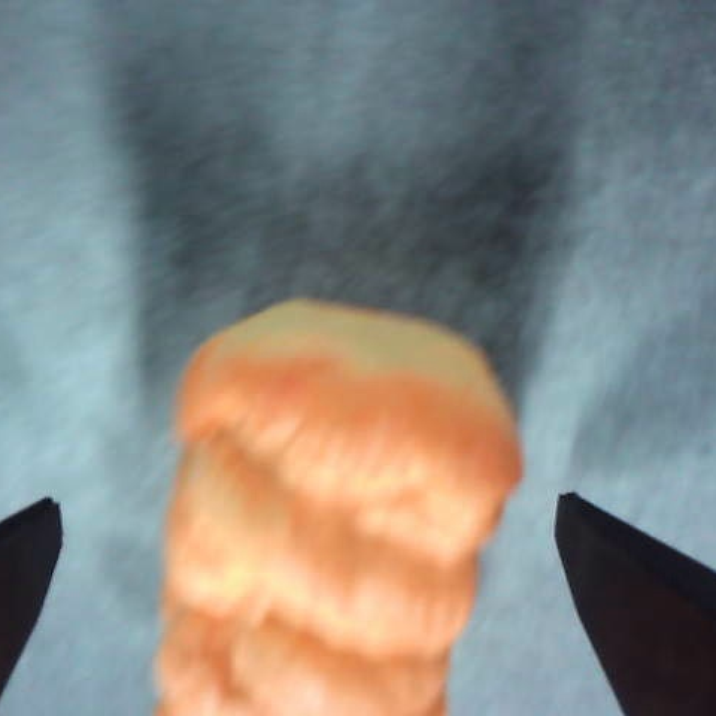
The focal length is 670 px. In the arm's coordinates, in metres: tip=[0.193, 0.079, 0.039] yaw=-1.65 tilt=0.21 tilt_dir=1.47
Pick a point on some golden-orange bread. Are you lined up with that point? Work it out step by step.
Golden-orange bread: at (340, 509)
Going straight down, the gripper lands at: (312, 517)
Gap right in the picture ≈ 0.007 m
Gap up in the picture ≈ 0.013 m
Picture right, in the arm's axes = (cos(yaw), sin(yaw)) = (cos(-1.65), sin(-1.65)) = (-0.079, -0.997)
Picture up, in the arm's axes = (-sin(yaw), cos(yaw)) = (0.997, -0.079)
Move = gap right · picture right + gap up · picture up = 0.007 · (-0.079, -0.997) + 0.013 · (0.997, -0.079) = (0.012, -0.008) m
New position = tip + move = (0.193, 0.079) + (0.012, -0.008) = (0.205, 0.071) m
Distance to move = √(0.012² + (-0.008)²) = 0.014 m
Lined up (within 0.02 m)? 0.014 < 0.02, so yes
